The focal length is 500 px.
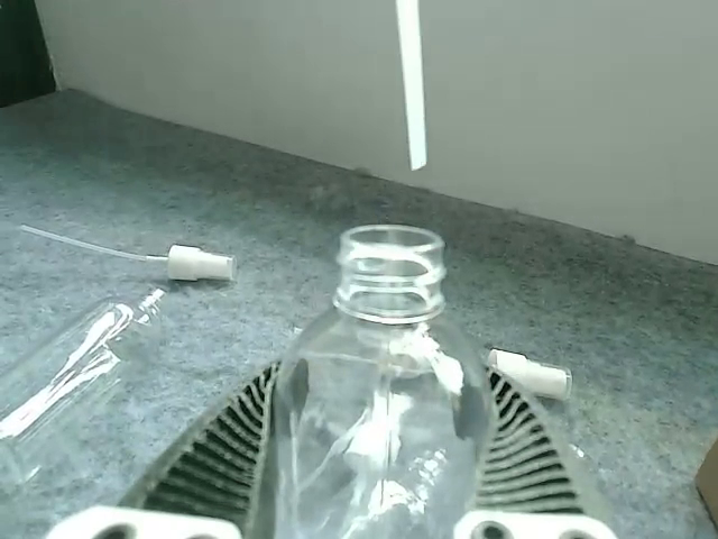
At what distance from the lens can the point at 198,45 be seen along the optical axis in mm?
511

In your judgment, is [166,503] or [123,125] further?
[123,125]

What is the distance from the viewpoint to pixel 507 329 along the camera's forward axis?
0.317m

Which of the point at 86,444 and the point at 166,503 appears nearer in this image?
the point at 166,503

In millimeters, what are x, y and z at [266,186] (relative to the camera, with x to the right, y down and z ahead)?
(-96, -76, 459)

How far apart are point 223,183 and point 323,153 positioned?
0.105 metres

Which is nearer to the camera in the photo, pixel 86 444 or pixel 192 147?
pixel 86 444

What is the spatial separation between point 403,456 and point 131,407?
0.668 ft

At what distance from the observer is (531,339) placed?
310 mm

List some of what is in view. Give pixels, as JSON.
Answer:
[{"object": "clear plastic bottle", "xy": [386, 361]}]

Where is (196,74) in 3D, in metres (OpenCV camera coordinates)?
(-0.182, -0.203, 0.529)

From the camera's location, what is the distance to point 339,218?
1.380ft

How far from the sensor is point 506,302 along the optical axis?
33.9cm

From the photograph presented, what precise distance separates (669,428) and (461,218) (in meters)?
0.225

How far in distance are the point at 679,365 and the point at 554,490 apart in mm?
265

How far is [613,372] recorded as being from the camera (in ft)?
0.955

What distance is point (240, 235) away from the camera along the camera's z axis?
0.390 m

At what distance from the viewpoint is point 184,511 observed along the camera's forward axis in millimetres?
78
